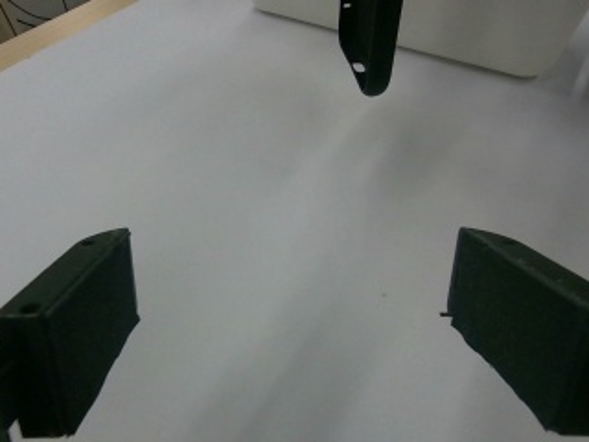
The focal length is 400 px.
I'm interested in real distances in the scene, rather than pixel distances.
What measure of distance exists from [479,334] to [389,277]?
112 millimetres

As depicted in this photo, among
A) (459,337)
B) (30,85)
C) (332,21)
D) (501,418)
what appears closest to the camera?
(501,418)

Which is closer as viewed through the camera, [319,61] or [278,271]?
[278,271]

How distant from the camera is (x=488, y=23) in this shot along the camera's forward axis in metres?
0.294

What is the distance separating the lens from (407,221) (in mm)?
227

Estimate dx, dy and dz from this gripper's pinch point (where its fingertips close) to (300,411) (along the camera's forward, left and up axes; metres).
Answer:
(0.048, -0.002, -0.070)

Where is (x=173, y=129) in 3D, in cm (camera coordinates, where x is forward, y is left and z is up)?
(27.5, 8.5, 6.4)

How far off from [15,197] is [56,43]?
203 millimetres

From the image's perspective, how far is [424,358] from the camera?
178 millimetres

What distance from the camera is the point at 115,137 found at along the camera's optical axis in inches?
10.60

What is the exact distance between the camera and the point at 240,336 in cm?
18.1

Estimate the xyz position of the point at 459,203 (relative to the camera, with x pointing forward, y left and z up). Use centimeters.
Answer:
(23.7, -9.4, 1.0)

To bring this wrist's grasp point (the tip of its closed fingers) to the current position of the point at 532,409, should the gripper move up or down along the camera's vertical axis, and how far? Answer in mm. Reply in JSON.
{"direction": "down", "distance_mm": 28}

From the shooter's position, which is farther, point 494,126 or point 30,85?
point 30,85

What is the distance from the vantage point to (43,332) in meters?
0.061

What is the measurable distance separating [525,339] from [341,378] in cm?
10.5

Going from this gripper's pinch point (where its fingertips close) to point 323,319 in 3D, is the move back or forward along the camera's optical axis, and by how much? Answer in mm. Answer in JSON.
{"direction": "forward", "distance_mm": 75}

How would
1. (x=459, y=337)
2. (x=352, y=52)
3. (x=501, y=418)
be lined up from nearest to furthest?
(x=501, y=418) → (x=459, y=337) → (x=352, y=52)

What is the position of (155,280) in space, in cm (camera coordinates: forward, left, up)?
(19.8, 7.1, -3.0)

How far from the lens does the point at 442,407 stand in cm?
16.6

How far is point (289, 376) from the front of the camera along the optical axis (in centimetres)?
17.1

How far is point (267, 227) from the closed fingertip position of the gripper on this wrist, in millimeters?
109

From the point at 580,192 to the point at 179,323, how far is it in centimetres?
23.7

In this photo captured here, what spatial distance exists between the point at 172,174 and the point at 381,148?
0.137 m

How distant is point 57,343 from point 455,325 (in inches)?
3.44

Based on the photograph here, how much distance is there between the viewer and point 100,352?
77 mm

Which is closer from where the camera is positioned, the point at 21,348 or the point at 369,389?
the point at 21,348
